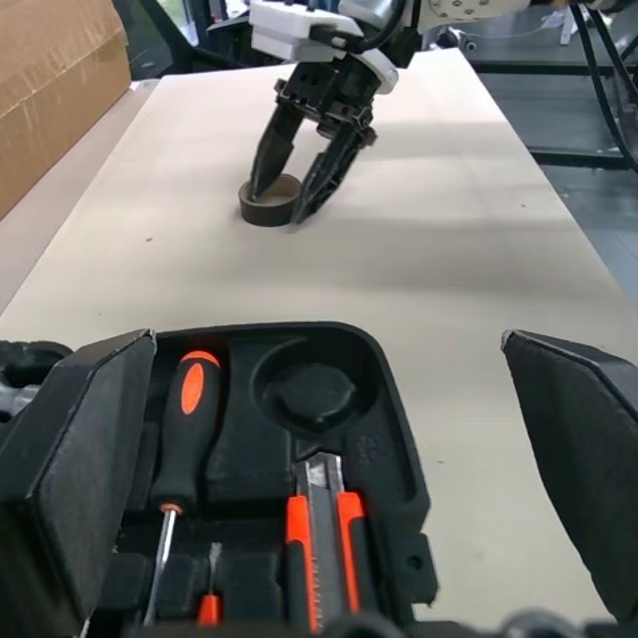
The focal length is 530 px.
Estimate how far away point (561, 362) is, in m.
0.084
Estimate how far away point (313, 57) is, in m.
0.313
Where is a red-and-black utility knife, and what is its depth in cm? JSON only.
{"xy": [318, 525], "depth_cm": 18.2}
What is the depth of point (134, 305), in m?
0.328
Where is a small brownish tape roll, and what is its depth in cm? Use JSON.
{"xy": [269, 202], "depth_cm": 38.4}
